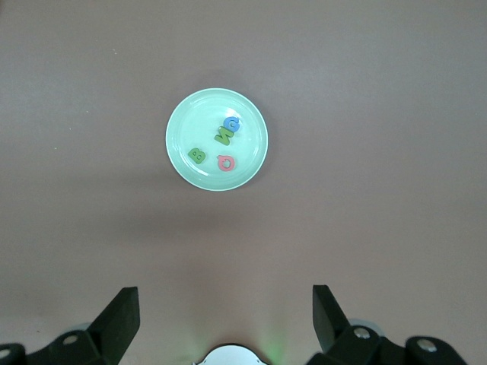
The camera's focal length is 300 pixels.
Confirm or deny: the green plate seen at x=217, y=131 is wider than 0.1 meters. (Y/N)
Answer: Y
